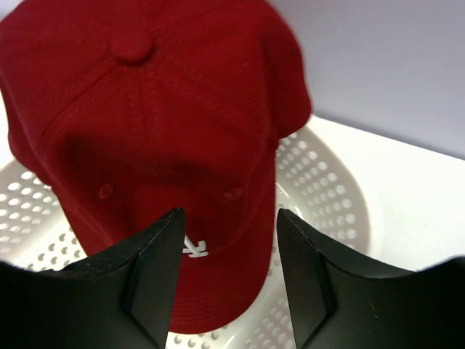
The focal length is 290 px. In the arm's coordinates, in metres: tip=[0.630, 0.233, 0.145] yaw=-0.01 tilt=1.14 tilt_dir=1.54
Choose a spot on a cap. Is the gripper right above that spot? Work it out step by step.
Cap: at (160, 109)
Going straight down, the gripper lands at: (224, 211)
Error right in the picture ≈ -0.027 m
Error up in the picture ≈ 0.034 m
Picture right, in the arm's axes = (cos(yaw), sin(yaw)) = (cos(-0.01), sin(-0.01)) = (1.000, -0.010)
Picture up, in the arm's axes = (-sin(yaw), cos(yaw)) = (0.010, 1.000)
Move = error right × picture right + error up × picture up = -0.027 × (1.000, -0.010) + 0.034 × (0.010, 1.000) = (-0.027, 0.034) m
Goal = tip + move = (0.630, 0.233) + (-0.027, 0.034) = (0.603, 0.267) m
Length of the move = √((-0.027)² + 0.034²) = 0.043 m
Lined up (within 0.02 m)? 0.043 ≥ 0.02, so no
